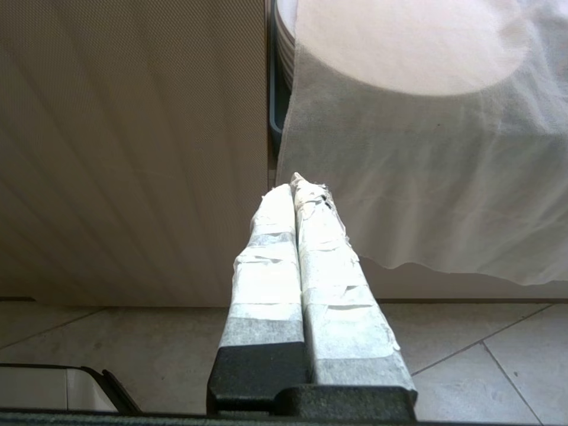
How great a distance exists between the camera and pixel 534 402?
2.183 feet

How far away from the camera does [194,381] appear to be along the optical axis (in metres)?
0.665

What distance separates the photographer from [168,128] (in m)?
0.313

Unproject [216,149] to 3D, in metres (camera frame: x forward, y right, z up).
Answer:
(0.338, -0.060, 0.056)

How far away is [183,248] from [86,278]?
8.23 inches

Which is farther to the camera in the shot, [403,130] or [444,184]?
[444,184]

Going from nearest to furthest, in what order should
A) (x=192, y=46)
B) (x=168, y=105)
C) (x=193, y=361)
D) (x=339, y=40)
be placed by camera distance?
(x=192, y=46), (x=168, y=105), (x=339, y=40), (x=193, y=361)

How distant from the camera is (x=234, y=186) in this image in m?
0.381

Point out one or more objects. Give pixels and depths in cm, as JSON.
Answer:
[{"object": "sheer white cloth", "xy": [462, 177], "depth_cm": 39.0}]

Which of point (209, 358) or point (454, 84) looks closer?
point (454, 84)

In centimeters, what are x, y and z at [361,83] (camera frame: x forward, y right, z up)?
(31.8, 6.4, 10.6)

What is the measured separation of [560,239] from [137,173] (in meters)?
0.508

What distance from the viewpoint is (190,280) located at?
582 millimetres

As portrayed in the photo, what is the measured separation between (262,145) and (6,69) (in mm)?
198

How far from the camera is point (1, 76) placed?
263mm

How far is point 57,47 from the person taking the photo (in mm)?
246

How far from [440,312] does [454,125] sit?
1.650 feet

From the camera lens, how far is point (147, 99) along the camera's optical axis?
286 millimetres
